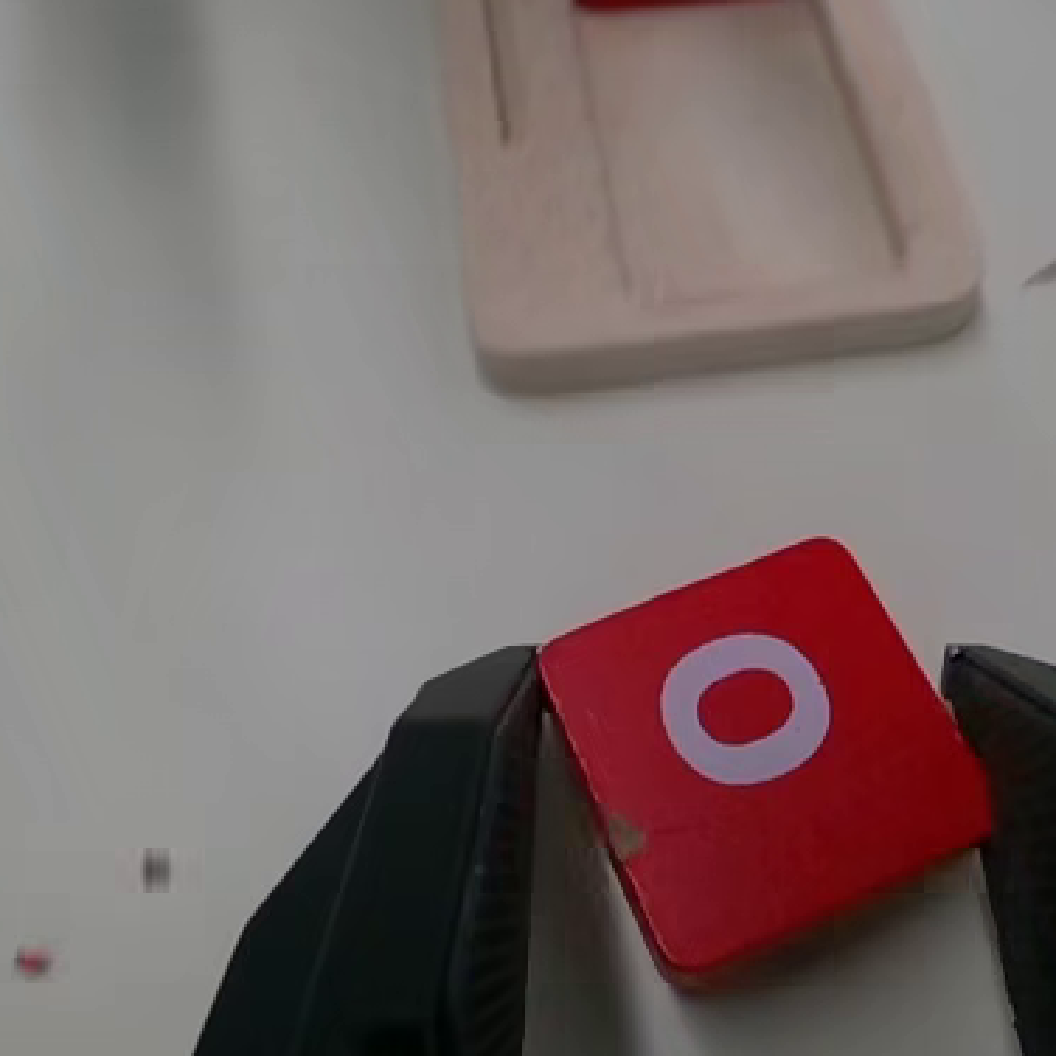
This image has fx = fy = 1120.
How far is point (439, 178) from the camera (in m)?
0.146
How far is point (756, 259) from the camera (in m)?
0.138
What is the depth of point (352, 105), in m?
0.151
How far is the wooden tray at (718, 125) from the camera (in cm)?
14.4
